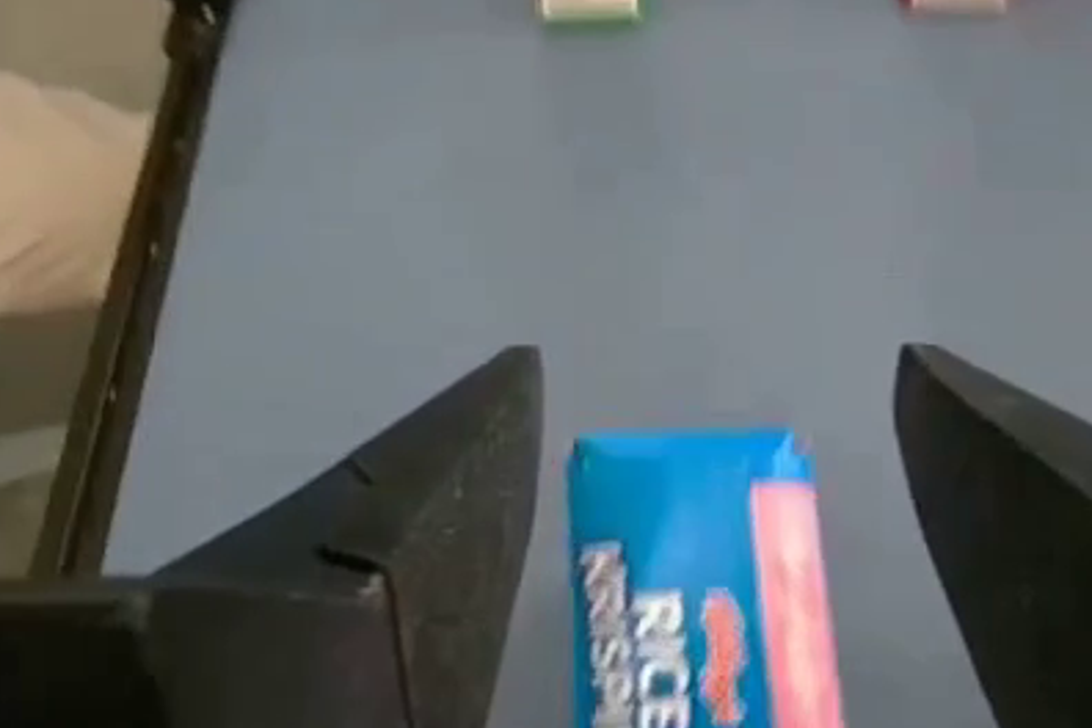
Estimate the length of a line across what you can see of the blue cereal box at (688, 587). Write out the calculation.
Physical size ≈ 3.7 cm
Opposite edges: (575, 592), (826, 583)
Apparent size = √((826 - 575)² + (592 - 583)²) = 251 px
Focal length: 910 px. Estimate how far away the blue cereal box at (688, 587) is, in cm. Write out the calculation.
Distance from the camera = focal length · physical size / apparent size = 910 · 3.7 / 251 = 13.4 cm
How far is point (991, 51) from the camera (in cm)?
32.4
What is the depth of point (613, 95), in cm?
32.3
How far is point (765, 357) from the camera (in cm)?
27.7
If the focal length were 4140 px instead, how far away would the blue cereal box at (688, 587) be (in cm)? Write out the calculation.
Distance from the camera = focal length · physical size / apparent size = 4140 · 3.7 / 251 = 61.0 cm
